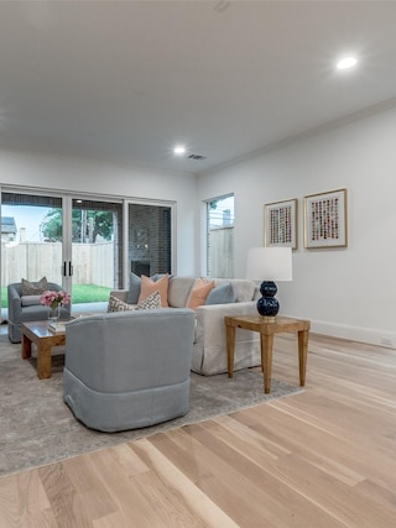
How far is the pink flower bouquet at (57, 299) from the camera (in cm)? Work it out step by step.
Endpoints: (40, 299), (70, 299)
True size ≈ 30.2 cm
Size in the image = 70 - 40 = 30 px
Focal length ≈ 340 px
Distance = focal length · true size / size in the image = 340 · 30.2 / 30 = 342.3 cm
